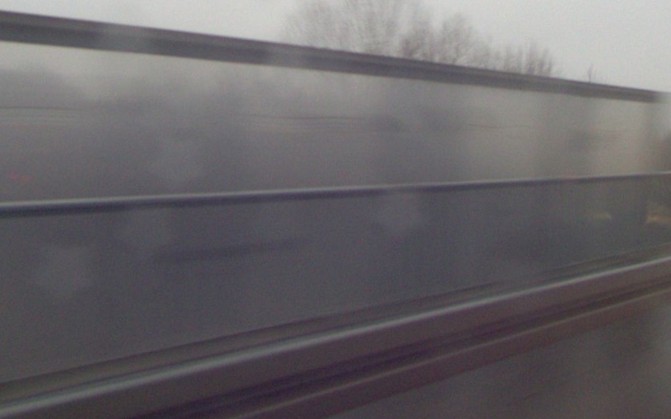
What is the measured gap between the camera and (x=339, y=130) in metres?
4.64

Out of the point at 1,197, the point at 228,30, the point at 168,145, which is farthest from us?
the point at 228,30

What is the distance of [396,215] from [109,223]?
6.20ft

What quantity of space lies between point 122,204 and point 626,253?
5373 millimetres

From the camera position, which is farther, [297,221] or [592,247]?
[592,247]

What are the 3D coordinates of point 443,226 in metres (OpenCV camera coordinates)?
(0.75, 0.11, 5.21)

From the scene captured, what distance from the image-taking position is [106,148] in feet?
11.9

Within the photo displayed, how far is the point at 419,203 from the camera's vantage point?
5.11m

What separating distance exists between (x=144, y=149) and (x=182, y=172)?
8.9 inches

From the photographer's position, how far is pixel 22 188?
3319 millimetres

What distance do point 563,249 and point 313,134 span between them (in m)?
3.15

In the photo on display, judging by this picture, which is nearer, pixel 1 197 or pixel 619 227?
pixel 1 197

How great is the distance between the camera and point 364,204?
461 cm

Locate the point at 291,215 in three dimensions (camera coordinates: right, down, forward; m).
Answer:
(-0.26, 0.03, 4.42)

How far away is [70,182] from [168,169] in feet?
1.68

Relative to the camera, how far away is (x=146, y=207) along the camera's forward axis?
3.63 meters

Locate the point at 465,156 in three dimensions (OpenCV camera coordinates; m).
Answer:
(0.97, -0.39, 5.54)

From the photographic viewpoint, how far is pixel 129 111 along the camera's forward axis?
3.68 m

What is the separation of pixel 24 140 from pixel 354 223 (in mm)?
2099

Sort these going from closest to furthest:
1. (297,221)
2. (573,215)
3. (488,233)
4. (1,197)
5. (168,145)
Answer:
(1,197), (168,145), (297,221), (488,233), (573,215)

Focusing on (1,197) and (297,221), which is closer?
(1,197)

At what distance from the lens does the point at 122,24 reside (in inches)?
143

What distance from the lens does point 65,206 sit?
3259 millimetres
